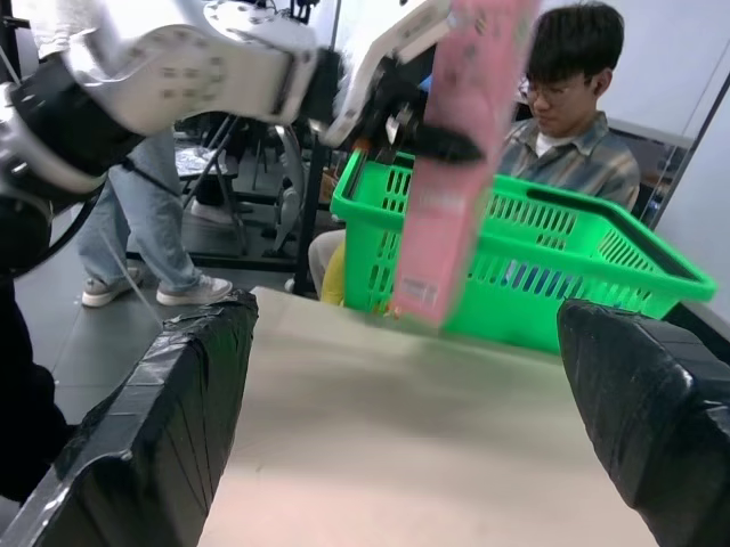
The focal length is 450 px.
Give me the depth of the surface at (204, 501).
Roughly 7 centimeters
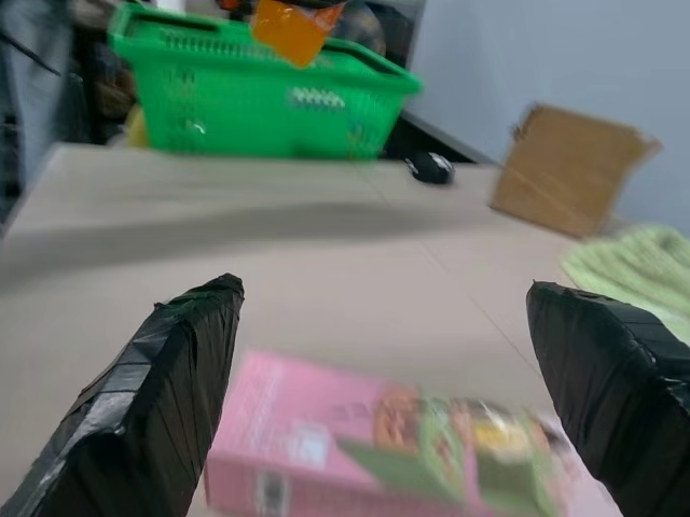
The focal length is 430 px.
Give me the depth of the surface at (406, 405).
Roughly 21 centimeters
